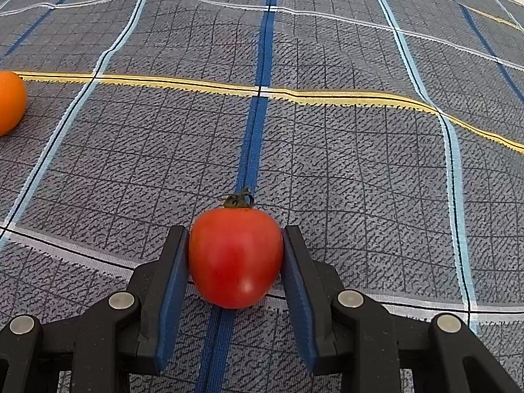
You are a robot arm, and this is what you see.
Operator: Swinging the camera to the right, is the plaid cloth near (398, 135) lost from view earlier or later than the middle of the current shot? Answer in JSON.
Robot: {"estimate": "later"}
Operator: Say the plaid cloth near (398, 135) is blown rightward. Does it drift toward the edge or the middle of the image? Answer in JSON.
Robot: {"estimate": "the edge"}
